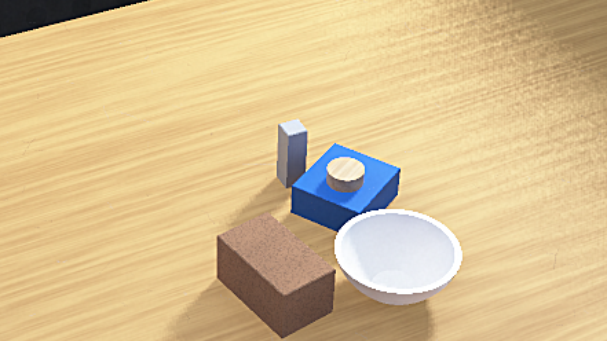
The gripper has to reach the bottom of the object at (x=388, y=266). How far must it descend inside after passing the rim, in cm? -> 3.6 cm.
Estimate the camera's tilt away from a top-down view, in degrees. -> 52°.
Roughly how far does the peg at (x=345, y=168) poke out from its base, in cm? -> 1.2 cm.
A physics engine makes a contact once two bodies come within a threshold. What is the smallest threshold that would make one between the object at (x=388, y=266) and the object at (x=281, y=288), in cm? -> 0.9 cm.
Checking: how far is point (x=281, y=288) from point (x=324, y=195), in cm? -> 13.0 cm.
